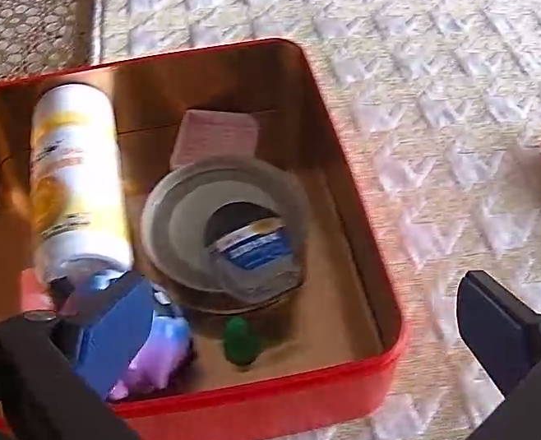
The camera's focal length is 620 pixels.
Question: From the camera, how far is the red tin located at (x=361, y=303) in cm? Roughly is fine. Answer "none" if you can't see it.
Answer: 29 centimetres

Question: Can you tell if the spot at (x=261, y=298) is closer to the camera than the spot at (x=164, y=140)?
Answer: yes

